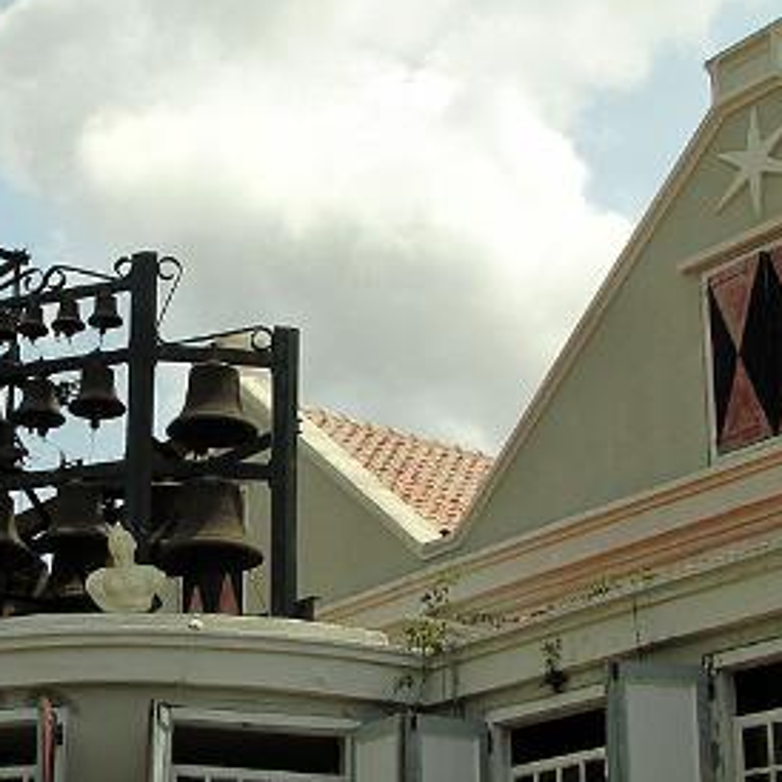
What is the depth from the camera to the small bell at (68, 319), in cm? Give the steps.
Edges: (68, 297), (68, 337)
Physical span parallel to the image plane ≈ 30.4 cm
Span in pixels = 337 − 297 = 40 px
Focal length ≈ 2150 px
Depth = focal length × physical span ÷ span in pixels = 2150 × 30.4 ÷ 40 = 1634.0 cm
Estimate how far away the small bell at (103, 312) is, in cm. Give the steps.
Edges: (105, 291), (105, 332)
Physical span parallel to the image plane ≈ 31.8 cm
Span in pixels = 332 − 291 = 41 px
Depth = focal length × physical span ÷ span in pixels = 2150 × 31.8 ÷ 41 = 1667.6 cm
